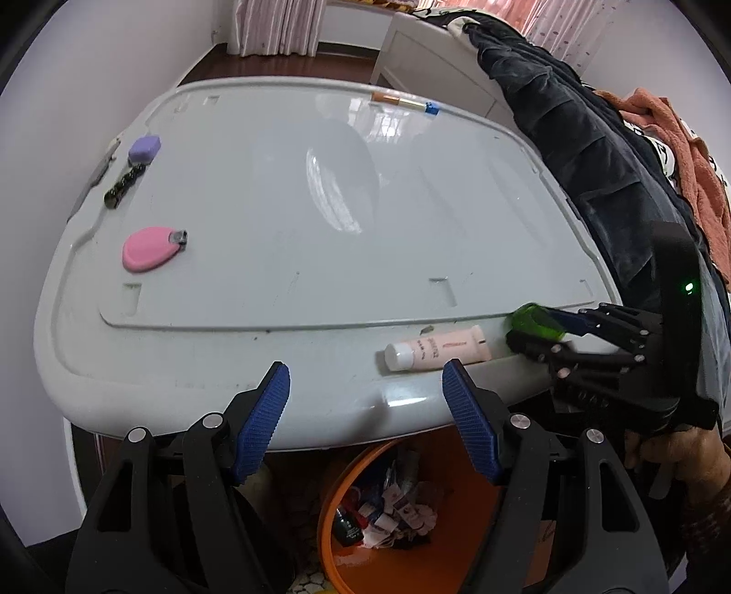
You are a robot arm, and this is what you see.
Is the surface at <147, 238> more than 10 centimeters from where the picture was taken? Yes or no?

Yes

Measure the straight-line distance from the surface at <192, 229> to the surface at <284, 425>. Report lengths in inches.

6.0 inches

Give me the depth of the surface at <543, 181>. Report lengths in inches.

14.9 inches

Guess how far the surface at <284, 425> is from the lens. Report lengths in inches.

5.4 inches

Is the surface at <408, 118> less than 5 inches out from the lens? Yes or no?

No

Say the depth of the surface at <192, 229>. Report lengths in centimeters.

17.5 centimeters

